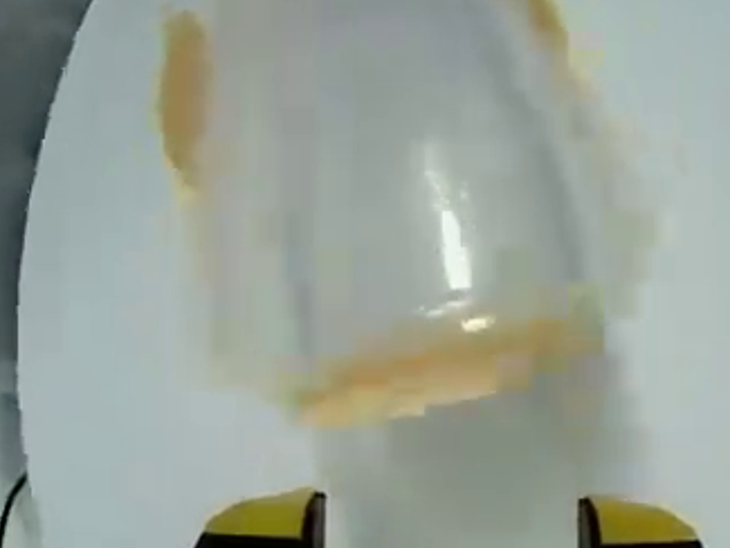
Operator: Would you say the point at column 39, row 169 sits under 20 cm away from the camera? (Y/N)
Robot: N
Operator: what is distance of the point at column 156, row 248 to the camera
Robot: 21.4 cm
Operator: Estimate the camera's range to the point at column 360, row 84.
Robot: 20.8 cm
